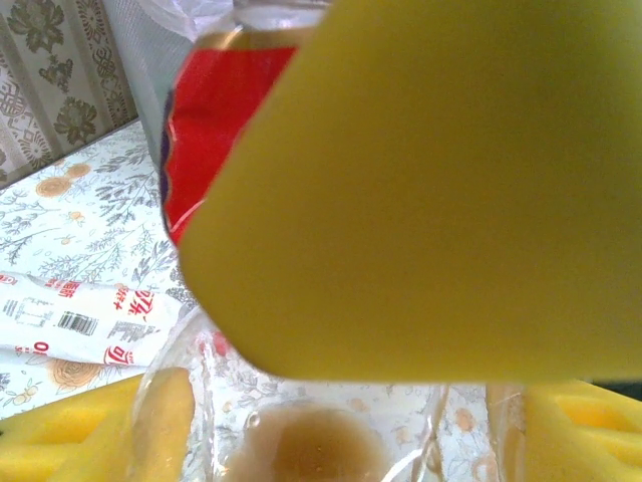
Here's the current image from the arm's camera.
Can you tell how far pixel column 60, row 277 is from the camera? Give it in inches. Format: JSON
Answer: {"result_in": 16.6}
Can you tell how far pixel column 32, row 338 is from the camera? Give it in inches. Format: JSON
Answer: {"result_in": 13.5}
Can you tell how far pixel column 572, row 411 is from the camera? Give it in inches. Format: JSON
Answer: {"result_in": 2.8}
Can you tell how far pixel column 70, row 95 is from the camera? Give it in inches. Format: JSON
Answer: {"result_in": 21.5}
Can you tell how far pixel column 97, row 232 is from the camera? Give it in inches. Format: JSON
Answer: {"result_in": 18.5}
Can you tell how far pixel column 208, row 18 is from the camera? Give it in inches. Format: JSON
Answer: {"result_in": 13.3}
